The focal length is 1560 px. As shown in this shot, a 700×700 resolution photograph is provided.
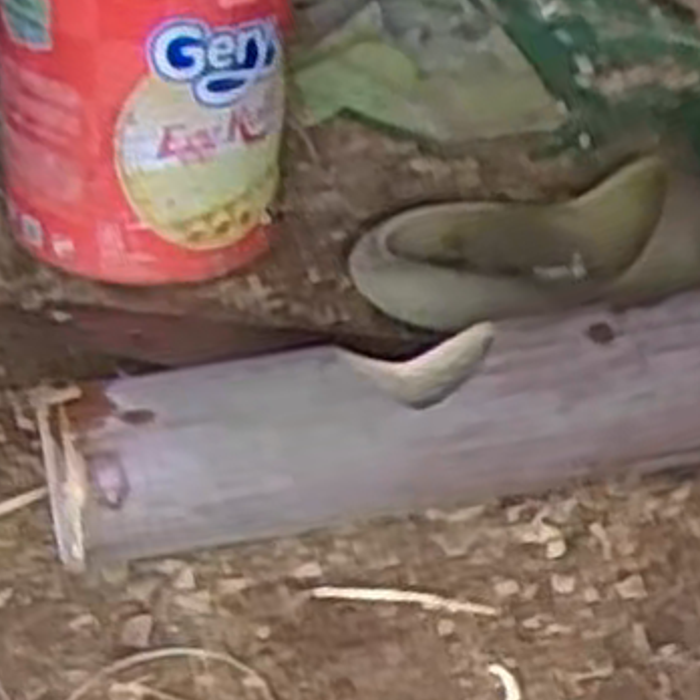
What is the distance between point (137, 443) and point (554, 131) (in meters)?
0.409

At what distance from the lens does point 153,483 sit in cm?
55.7

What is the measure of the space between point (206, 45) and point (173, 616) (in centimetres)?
25.3

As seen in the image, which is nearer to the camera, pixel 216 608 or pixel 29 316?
pixel 216 608

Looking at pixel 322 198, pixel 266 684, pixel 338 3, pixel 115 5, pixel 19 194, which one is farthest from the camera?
pixel 338 3

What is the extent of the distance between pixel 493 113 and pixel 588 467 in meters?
0.345

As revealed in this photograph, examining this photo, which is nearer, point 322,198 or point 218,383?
point 218,383

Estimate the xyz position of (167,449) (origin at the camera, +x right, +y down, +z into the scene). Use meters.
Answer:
(-0.064, 0.035, 0.556)

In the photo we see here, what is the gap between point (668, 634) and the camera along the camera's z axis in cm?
57.5

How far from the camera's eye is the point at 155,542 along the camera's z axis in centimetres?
56.9

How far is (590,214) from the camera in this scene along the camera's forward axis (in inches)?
30.57

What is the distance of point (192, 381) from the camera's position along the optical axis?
0.567m

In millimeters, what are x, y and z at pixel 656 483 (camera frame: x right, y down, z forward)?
(126, 55, 635)

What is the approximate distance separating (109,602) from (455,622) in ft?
0.417

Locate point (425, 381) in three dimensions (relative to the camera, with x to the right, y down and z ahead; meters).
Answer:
(0.030, 0.012, 0.614)

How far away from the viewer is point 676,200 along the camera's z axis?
2.451 feet

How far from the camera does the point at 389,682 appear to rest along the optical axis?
21.60 inches

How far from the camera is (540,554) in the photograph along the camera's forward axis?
60.9cm

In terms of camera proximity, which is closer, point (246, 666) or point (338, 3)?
point (246, 666)

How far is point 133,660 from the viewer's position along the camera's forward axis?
55.2 centimetres

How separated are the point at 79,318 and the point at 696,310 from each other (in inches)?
11.02

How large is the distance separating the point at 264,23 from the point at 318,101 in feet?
0.588

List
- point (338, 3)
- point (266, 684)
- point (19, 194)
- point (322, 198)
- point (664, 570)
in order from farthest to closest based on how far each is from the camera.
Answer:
point (338, 3) → point (322, 198) → point (19, 194) → point (664, 570) → point (266, 684)
